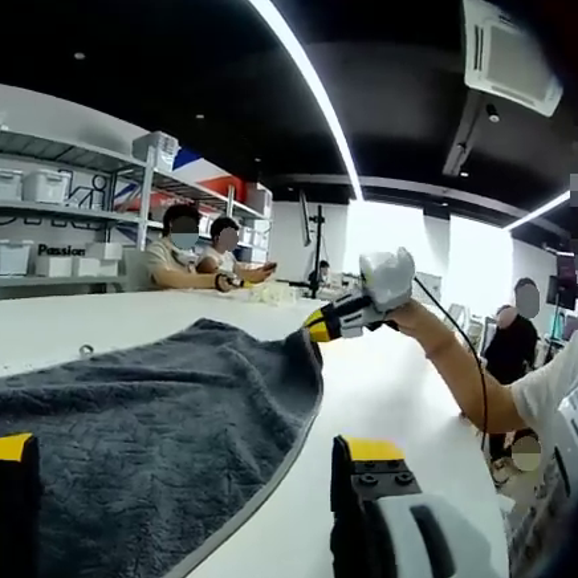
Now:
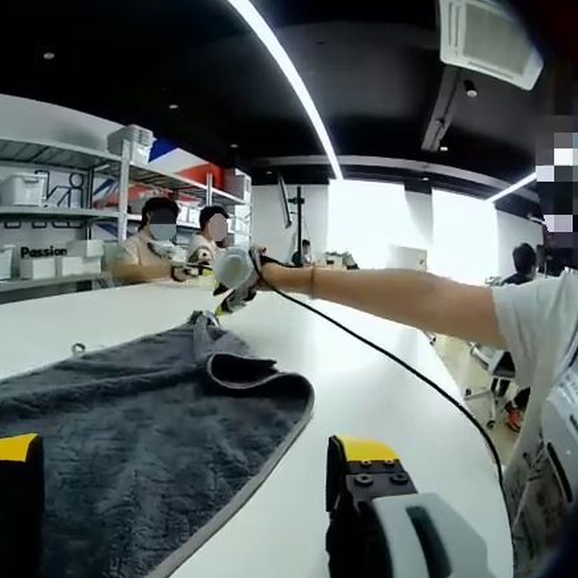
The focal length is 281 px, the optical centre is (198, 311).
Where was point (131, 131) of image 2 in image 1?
[157, 138]
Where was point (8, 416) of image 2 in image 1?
[17, 410]
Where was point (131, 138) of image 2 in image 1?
[157, 145]
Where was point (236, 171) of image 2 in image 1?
[258, 185]
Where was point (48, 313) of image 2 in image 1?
[64, 311]
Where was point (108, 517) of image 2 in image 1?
[124, 518]
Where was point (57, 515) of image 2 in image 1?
[70, 512]
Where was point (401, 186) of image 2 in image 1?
[419, 210]
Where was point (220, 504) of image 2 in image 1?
[234, 510]
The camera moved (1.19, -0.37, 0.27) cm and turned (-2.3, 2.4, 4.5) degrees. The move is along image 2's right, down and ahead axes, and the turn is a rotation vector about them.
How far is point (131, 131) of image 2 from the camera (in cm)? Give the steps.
Same point in image 1: (157, 138)
Lens distortion: too large to triangulate
Depth by eye: about 258.3 cm
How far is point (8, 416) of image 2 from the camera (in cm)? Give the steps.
Same point in image 1: (17, 410)
Lens distortion: too large to triangulate
Depth by eye: about 22.3 cm
